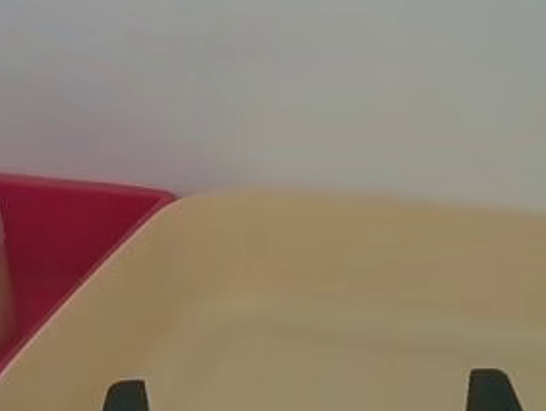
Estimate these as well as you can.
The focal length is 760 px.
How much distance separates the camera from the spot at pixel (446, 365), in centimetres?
Approximately 41.4cm.
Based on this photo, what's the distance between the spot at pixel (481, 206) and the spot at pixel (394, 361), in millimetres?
Best guess: 98mm.
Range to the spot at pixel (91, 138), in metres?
Maybe 0.485m.
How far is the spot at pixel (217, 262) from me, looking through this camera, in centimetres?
The spot at pixel (217, 262) sits about 45.8cm away.
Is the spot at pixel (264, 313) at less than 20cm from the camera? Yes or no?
no
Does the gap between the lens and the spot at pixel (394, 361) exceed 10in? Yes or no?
yes
